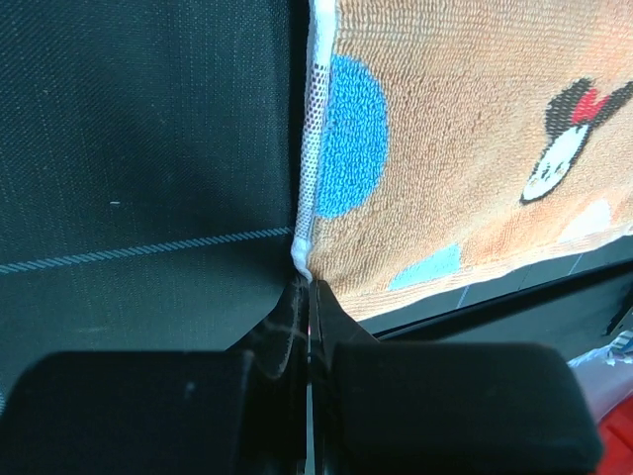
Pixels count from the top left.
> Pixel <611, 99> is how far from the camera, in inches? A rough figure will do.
It's 7 inches away.
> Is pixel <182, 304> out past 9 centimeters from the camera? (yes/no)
yes
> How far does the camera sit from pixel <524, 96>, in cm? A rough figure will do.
Pixel <524, 96> sits about 15 centimeters away.
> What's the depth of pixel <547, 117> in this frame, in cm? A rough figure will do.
Somewhere near 16 centimeters.
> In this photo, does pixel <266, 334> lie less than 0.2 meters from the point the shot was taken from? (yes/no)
yes
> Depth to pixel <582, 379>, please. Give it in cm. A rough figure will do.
It's about 45 centimeters away.
